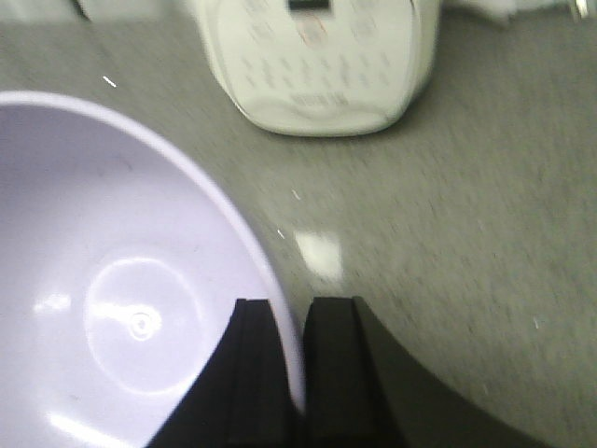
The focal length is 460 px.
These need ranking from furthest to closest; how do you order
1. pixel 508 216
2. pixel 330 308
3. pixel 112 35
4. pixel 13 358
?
pixel 112 35
pixel 508 216
pixel 13 358
pixel 330 308

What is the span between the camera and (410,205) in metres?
0.408

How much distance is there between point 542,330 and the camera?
335 millimetres

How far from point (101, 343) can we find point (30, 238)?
0.140 feet

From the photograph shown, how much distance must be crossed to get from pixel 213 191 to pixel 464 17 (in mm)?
529

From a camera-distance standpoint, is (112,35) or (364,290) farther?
(112,35)

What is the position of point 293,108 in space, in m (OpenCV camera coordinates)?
(-0.004, -0.086, 0.392)

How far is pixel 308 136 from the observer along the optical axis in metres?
0.463

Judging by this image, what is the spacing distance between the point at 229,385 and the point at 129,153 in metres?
0.075

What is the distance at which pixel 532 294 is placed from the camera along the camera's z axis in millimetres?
352

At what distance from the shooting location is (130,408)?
0.521ft

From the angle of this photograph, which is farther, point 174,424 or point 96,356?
point 96,356

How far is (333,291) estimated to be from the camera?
1.201 ft

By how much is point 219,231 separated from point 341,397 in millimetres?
71

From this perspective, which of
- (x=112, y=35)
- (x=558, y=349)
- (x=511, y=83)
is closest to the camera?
(x=558, y=349)

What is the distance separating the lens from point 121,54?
22.25 inches

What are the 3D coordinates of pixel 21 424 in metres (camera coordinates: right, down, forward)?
(-0.090, 0.070, 0.152)

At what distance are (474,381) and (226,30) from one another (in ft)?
1.010

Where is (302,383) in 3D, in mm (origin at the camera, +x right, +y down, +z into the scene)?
(1, 31, 82)

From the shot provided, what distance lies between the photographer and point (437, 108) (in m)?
0.472

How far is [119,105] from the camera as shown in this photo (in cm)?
51.6

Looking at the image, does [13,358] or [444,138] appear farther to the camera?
[444,138]

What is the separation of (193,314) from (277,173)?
297 mm
